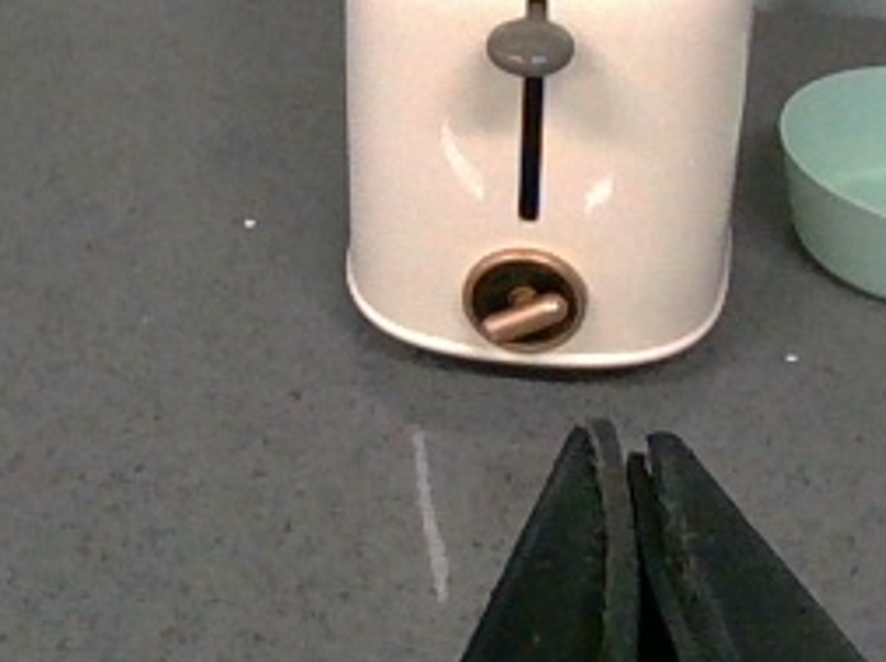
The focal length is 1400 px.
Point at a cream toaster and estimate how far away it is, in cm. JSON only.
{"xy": [548, 26], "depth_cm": 38.6}
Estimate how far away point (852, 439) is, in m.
0.454
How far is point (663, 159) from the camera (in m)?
0.418
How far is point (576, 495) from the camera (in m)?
0.089
